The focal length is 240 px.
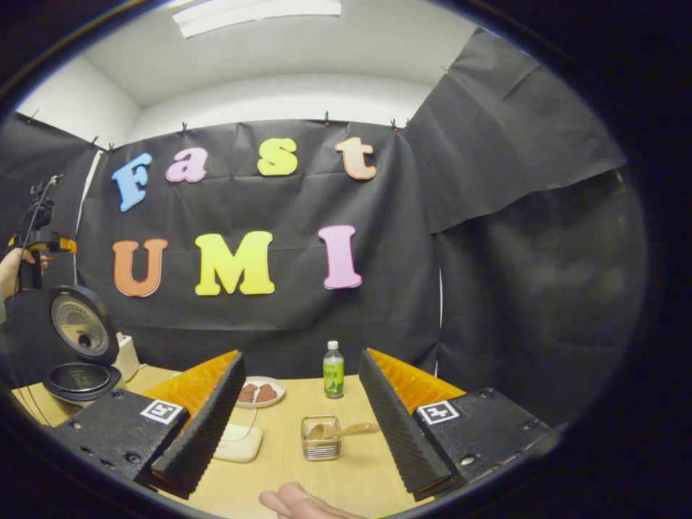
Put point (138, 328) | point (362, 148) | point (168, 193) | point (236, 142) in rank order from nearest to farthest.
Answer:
point (138, 328) < point (168, 193) < point (236, 142) < point (362, 148)

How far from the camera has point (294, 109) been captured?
47.23 inches

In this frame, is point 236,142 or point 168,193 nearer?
point 168,193

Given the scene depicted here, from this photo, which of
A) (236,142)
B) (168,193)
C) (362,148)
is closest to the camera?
(168,193)

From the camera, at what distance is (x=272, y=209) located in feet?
3.329

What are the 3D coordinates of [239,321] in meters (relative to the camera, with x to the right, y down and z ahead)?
(-0.451, 0.306, 0.890)

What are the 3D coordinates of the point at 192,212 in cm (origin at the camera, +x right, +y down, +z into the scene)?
(-70.5, -26.0, 88.3)

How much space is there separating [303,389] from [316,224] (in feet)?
2.574

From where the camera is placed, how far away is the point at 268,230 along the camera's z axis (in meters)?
1.004

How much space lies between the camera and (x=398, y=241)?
106.5 centimetres

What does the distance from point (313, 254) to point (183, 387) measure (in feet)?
3.088

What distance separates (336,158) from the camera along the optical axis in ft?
3.671

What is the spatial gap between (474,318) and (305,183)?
1030mm

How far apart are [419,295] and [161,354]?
124.2 centimetres

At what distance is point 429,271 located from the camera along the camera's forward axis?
1.045m

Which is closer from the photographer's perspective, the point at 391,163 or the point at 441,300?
the point at 441,300

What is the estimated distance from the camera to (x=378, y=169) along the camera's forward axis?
1133 millimetres

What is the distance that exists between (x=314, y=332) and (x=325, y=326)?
5.5 centimetres

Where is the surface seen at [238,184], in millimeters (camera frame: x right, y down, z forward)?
(-507, -420, 980)

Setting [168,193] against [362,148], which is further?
[362,148]

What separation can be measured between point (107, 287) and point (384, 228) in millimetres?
1376

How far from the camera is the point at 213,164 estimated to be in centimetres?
94.3

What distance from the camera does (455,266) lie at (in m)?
0.942
